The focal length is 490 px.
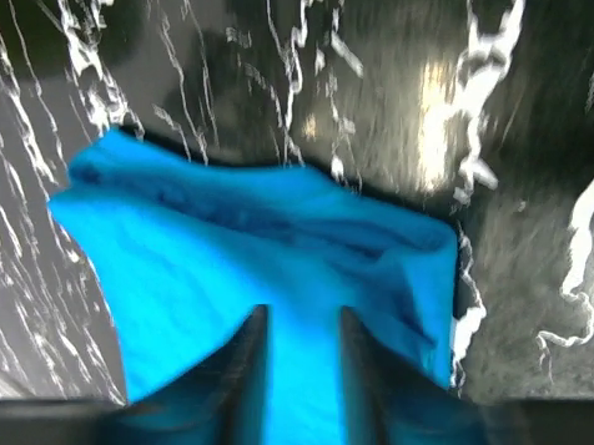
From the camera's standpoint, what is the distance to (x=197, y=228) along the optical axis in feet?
0.741

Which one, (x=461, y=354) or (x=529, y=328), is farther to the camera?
(x=461, y=354)

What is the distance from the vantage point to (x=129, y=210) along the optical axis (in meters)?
0.250

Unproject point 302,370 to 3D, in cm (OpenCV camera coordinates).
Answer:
(0.3, 6.8, 22.0)

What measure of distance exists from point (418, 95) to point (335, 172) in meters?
0.049

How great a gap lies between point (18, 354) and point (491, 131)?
678mm

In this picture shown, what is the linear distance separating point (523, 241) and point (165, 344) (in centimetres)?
22.0

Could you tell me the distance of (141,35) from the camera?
0.795 feet

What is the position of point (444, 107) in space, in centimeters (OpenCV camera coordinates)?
(5.0, -3.8, 16.5)

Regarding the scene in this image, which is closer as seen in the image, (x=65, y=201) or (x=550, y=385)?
(x=550, y=385)

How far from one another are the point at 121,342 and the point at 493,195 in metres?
0.275

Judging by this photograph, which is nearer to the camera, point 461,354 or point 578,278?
point 578,278

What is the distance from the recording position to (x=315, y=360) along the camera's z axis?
211mm

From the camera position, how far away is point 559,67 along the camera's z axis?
140 millimetres

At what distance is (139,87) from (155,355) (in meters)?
0.169

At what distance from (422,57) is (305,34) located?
4.8cm

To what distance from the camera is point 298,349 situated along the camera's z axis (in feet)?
0.697

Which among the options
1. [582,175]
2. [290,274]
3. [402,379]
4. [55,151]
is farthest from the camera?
[55,151]

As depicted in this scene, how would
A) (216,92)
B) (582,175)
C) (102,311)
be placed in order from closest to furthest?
1. (582,175)
2. (216,92)
3. (102,311)

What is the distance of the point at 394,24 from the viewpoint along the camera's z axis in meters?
0.165

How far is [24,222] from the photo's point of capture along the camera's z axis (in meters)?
0.433

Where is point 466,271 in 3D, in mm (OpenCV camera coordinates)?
(65, 19, 185)

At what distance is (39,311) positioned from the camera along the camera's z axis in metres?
0.511
